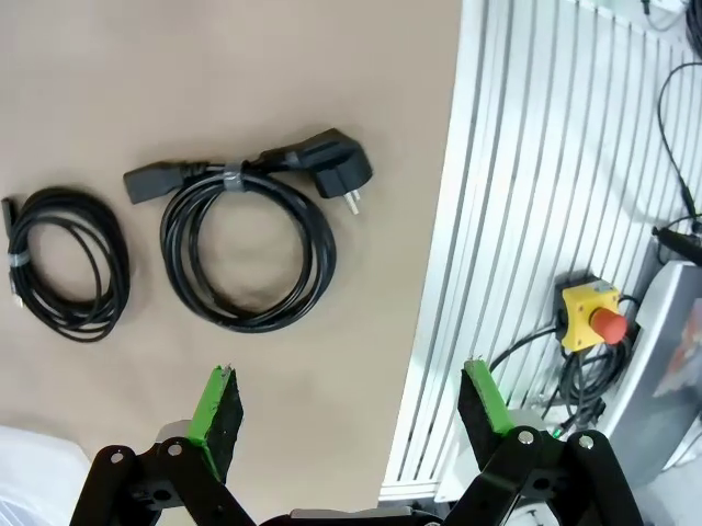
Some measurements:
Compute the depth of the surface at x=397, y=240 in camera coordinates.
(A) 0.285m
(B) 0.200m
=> (A)
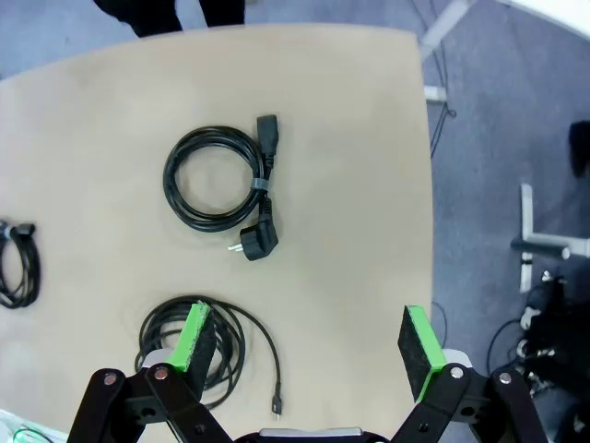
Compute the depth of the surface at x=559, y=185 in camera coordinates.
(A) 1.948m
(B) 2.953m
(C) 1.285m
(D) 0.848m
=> (C)
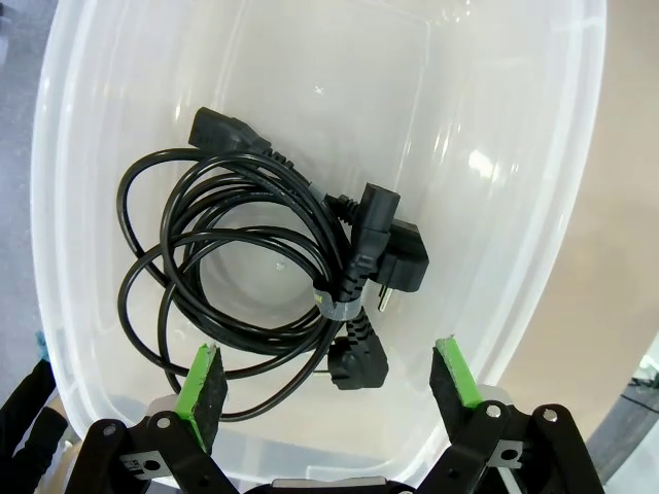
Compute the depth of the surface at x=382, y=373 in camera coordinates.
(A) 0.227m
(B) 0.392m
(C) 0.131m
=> (A)
